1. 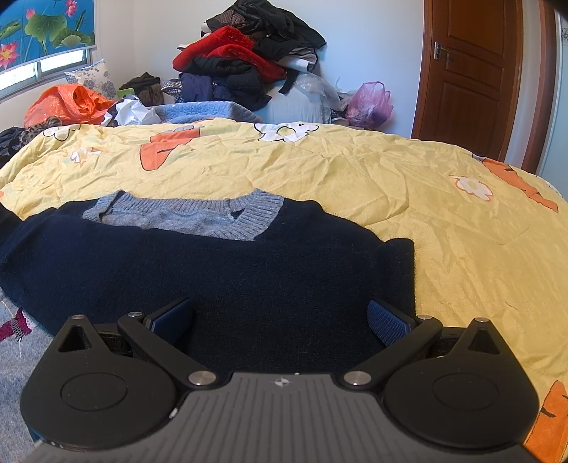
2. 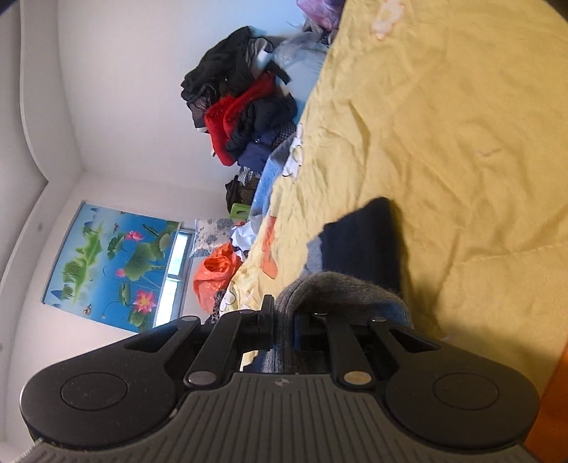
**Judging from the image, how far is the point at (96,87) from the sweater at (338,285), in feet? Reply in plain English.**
The point at (96,87) and the sweater at (338,285) sit about 9.5 ft from each other.

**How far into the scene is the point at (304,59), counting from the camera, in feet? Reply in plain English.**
The depth of the point at (304,59) is 4.2 ft.

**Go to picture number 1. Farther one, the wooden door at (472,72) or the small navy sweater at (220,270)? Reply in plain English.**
Between the wooden door at (472,72) and the small navy sweater at (220,270), the one lying at greater depth is the wooden door.

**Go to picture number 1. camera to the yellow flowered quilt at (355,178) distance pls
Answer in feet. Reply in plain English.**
The camera's distance to the yellow flowered quilt at (355,178) comes out to 0.9 ft.

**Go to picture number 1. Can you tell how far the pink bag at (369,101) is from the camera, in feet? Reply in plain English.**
The distance between the lens and the pink bag at (369,101) is 4.9 ft.

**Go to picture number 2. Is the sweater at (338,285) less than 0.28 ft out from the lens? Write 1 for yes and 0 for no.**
0

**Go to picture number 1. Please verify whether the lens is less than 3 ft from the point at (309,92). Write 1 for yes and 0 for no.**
0

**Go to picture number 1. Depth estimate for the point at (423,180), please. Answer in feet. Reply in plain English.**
Looking through the camera, the point at (423,180) is about 0.9 ft away.

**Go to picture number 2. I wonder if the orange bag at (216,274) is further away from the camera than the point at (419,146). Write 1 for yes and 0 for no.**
1

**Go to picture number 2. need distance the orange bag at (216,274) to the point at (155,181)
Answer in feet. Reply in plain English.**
Between the orange bag at (216,274) and the point at (155,181), the distance is 7.7 ft.

